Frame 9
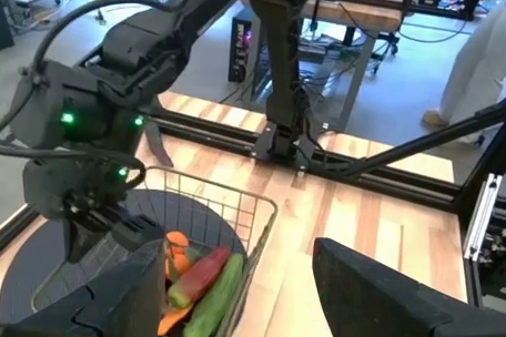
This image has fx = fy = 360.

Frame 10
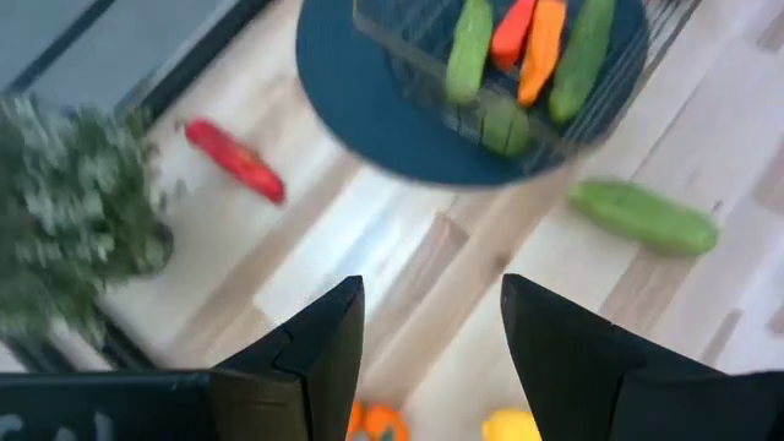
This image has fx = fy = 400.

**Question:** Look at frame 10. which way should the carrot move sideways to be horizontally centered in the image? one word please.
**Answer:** left

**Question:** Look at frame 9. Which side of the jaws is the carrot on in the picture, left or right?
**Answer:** left

